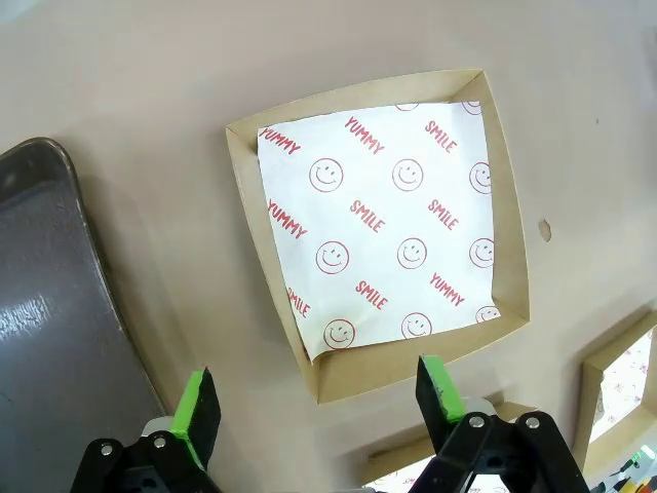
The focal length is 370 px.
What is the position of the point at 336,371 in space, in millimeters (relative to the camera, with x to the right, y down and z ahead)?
(8, 66, 202)

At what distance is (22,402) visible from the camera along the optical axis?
0.629 ft

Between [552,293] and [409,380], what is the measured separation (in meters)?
0.12

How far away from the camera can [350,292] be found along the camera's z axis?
0.21 m

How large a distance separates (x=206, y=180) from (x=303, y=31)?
98mm

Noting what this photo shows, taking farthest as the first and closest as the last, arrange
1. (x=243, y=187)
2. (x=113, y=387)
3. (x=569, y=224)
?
1. (x=569, y=224)
2. (x=113, y=387)
3. (x=243, y=187)

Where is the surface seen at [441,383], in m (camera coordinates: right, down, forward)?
(0.038, 0.041, 0.110)

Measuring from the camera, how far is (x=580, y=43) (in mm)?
202

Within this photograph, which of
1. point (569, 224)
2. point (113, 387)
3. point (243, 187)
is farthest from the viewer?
point (569, 224)

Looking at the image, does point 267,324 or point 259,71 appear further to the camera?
point 267,324

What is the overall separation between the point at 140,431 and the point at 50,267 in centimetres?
12.0

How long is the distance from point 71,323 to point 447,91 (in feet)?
0.84

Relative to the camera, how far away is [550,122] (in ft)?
0.69

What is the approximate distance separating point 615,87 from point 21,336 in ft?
1.57

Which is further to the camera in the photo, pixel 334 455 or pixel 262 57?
pixel 334 455

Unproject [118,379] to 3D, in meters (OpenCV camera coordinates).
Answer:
(-0.126, 0.078, 0.198)

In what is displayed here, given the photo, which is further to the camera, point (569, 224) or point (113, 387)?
point (569, 224)

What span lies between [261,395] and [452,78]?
0.692 feet

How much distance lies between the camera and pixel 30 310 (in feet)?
0.60

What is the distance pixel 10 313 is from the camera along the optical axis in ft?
0.59

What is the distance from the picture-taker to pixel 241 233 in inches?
7.75

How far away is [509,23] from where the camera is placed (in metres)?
0.19

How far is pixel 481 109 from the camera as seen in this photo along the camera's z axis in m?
0.18
